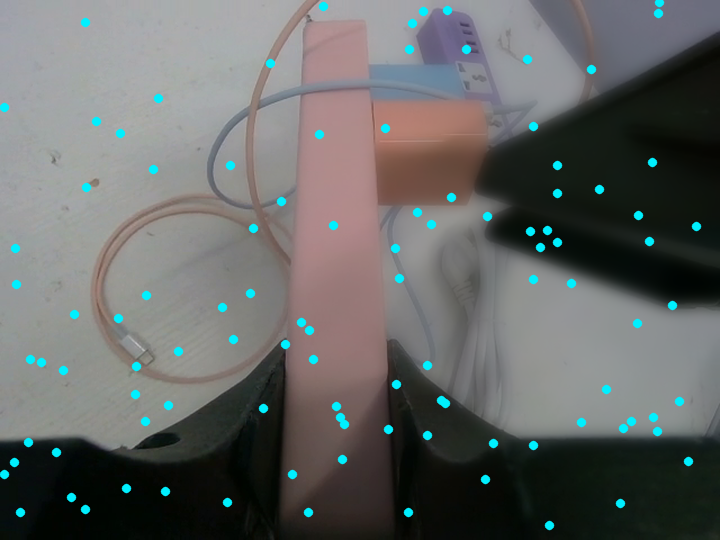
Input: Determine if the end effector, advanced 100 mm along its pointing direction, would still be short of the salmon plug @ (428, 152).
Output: no
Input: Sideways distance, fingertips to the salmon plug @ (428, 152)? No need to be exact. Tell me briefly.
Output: For the salmon plug @ (428, 152): 31 mm right.
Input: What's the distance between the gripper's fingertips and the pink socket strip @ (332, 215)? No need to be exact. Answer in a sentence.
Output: I'd put it at 44 mm.
